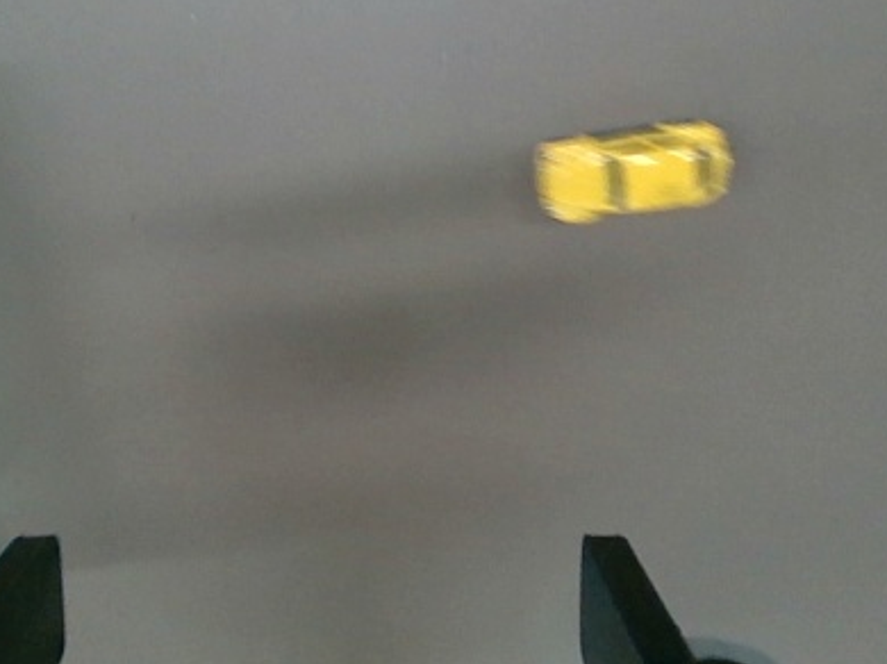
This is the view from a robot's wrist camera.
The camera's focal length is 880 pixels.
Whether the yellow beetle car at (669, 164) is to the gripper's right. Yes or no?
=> yes
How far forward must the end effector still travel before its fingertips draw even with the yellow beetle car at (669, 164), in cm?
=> 32.0 centimetres
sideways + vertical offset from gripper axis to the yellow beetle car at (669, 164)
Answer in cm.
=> 16.7 centimetres right; 6.4 centimetres up
